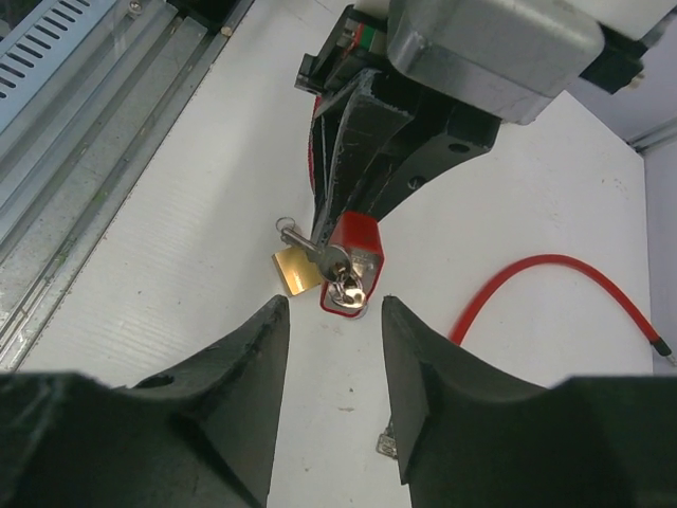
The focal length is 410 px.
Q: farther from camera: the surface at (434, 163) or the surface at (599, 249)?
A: The surface at (599, 249), I'd say.
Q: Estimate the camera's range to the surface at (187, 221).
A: That's 13.1 in.
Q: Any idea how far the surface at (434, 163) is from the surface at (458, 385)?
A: Roughly 4.6 in in a straight line.
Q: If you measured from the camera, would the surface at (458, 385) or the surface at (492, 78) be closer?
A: The surface at (458, 385) is closest.
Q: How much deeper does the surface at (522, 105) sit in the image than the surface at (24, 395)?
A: 2.7 in farther.
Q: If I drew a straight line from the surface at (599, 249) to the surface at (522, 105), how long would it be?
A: 24.1 in
